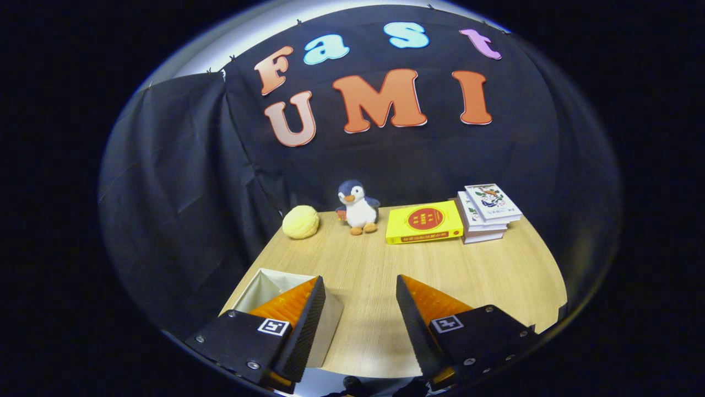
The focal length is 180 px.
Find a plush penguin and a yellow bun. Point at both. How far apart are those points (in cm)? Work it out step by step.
Plush penguin: at (358, 213), depth ≈ 68.0 cm
Yellow bun: at (299, 225), depth ≈ 70.4 cm
Difference in the image plane ≈ 24.6 cm
Depth difference = 70.4 - 68.0 = 2.4 cm
Distance = sqrt(difference in the image plane^2 + depth difference^2) = sqrt(24.6^2 + 2.4^2) = 24.7 cm
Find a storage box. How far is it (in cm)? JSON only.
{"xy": [270, 283], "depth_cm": 41.1}
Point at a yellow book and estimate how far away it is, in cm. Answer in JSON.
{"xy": [424, 222], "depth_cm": 58.5}
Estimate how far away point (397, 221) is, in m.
0.643
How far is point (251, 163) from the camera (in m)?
0.991
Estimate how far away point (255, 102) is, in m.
0.749
